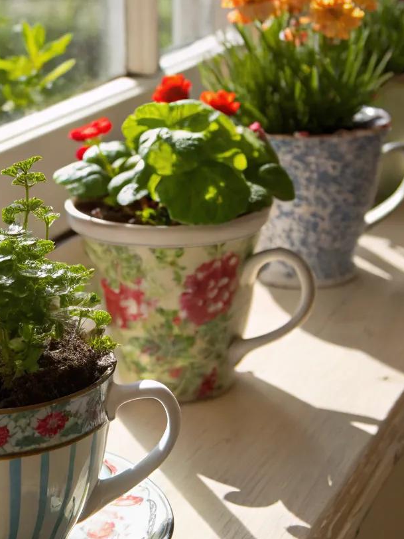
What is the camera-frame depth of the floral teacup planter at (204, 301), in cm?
81.3
